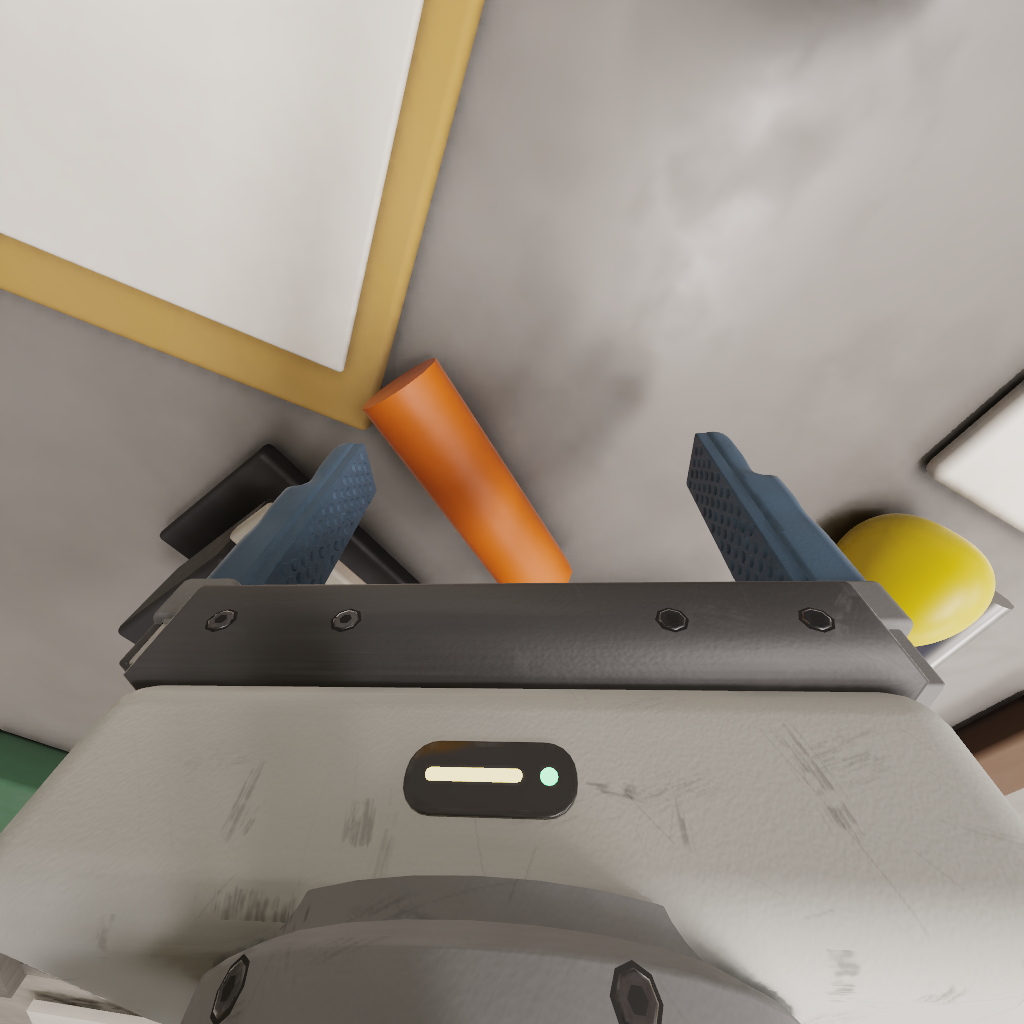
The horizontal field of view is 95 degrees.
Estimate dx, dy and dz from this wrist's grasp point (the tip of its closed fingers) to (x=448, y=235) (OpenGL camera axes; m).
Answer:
(-0.029, 0.086, -0.011)

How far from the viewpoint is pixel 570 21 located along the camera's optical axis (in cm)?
14.1

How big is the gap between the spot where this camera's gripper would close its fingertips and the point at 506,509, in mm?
44

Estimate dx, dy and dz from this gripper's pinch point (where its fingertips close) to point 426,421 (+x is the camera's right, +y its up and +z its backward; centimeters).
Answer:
(-3.8, 1.8, -1.5)

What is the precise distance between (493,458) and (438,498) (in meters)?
0.029

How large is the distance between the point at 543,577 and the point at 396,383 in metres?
0.108

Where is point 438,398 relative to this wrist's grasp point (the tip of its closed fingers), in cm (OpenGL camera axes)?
(-3.3, 2.7, -1.6)

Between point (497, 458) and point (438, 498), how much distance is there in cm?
3.1

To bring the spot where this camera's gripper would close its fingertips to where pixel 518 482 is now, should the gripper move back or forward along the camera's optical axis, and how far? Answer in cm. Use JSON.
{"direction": "forward", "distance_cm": 6.8}

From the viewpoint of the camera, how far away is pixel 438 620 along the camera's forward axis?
7.3cm

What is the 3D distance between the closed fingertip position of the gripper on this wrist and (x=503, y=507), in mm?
43

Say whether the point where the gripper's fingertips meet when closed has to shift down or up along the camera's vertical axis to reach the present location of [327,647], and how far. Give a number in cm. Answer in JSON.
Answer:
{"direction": "down", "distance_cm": 3.7}

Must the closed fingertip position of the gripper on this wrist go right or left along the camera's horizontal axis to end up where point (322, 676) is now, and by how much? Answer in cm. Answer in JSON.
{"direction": "left", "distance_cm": 3.2}

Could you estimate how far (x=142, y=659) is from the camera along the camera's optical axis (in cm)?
6.9

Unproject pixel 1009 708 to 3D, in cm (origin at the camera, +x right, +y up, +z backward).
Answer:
(31.8, -12.6, -29.8)

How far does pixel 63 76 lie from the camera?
5.70 inches

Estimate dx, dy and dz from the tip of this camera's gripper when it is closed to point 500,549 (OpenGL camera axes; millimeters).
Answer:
(-10, -34, -46)

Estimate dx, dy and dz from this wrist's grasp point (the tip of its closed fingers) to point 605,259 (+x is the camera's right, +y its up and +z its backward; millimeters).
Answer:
(30, 78, -12)

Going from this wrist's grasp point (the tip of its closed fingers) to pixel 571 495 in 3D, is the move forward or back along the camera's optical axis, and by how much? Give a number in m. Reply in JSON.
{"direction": "forward", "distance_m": 0.070}

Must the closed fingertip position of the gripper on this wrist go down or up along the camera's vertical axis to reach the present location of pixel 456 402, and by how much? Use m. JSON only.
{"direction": "up", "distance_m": 0.027}
